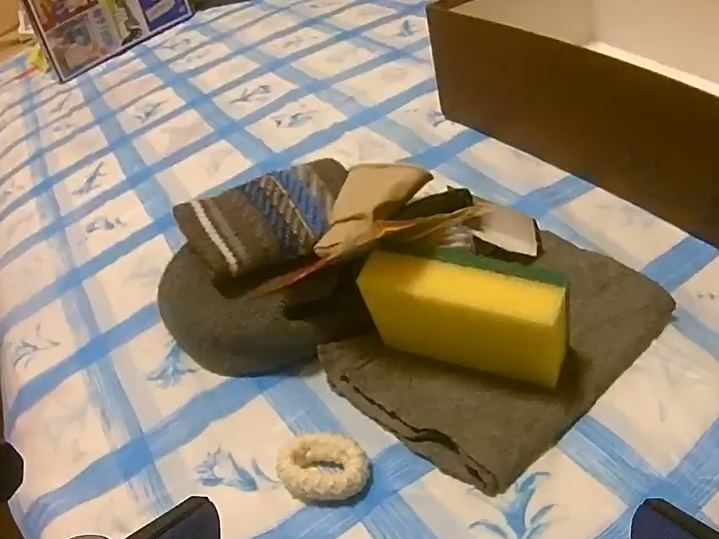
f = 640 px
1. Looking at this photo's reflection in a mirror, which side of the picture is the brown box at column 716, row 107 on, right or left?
left
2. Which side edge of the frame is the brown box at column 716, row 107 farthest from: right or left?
left
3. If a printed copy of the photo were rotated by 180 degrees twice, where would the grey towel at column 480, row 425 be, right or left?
right
